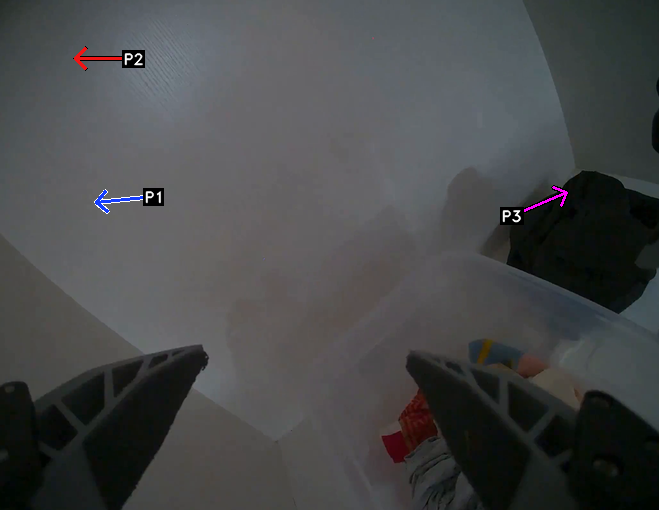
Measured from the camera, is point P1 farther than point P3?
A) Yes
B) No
B) No
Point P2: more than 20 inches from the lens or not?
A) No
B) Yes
A) No
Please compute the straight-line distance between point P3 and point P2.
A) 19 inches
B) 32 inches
B) 32 inches
